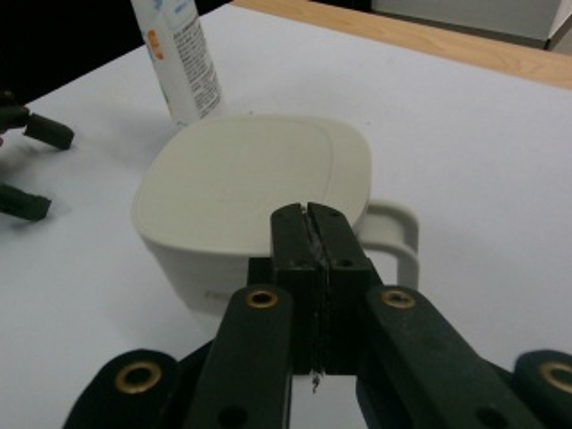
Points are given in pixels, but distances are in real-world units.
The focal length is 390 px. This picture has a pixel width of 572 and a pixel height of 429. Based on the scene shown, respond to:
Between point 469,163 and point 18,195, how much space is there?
1.131 feet

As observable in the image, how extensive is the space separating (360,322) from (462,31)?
74.26 inches

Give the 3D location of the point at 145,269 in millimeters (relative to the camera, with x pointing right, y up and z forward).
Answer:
(-98, -38, 267)

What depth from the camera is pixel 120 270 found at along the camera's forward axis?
0.269 m

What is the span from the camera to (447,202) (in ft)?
0.894

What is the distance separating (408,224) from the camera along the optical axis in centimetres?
15.6

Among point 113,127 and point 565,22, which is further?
point 565,22

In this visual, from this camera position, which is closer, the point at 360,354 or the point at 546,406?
the point at 546,406

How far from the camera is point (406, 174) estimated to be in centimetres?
29.6

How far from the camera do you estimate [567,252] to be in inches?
9.29

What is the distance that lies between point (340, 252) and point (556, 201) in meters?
0.245

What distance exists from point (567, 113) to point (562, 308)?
185 millimetres

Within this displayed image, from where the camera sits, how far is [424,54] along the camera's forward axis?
40.8 cm

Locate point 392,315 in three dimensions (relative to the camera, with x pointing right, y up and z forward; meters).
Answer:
(0.018, -0.017, 0.067)

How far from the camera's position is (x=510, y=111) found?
329mm

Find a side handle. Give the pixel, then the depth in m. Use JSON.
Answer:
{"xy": [399, 233], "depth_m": 0.154}

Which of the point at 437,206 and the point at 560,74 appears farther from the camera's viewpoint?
the point at 560,74

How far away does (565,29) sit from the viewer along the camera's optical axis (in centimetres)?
156.3
